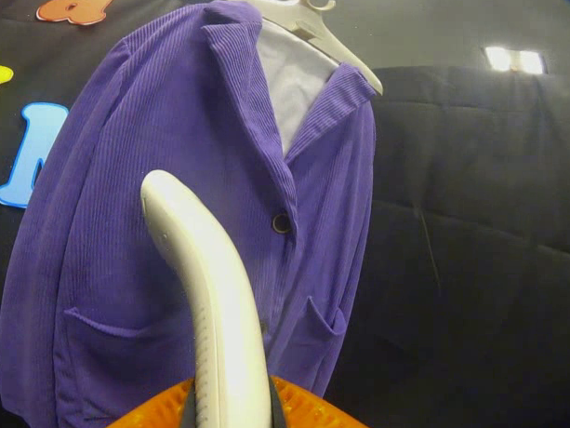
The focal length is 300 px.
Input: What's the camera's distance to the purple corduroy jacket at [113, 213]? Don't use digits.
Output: eight inches
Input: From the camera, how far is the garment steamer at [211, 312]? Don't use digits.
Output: four inches
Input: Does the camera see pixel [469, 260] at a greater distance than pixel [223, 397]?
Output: yes
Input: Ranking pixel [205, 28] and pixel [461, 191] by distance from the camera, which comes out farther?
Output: pixel [461, 191]
